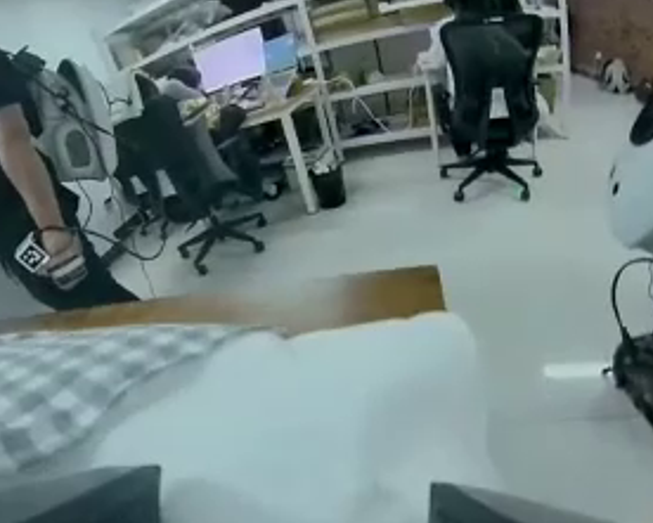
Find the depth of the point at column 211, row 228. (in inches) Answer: around 71.3 in
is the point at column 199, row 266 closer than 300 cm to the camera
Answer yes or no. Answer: yes
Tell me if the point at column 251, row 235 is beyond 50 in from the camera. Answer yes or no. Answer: yes
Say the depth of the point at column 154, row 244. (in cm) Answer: around 195.7 cm
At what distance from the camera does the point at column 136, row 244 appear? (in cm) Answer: around 200.8 cm
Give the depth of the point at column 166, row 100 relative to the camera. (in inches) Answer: around 57.0 in
